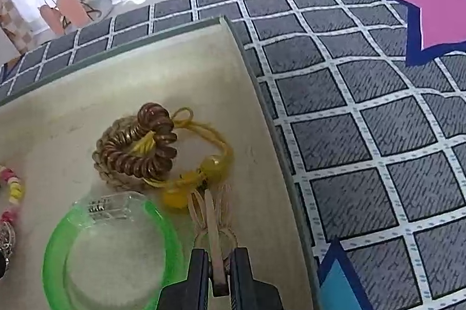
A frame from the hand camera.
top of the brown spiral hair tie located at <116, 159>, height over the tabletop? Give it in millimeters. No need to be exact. It reaches 38 millimeters.
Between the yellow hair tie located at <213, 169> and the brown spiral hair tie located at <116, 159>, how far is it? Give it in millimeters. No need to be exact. Best guess: 55 millimeters.
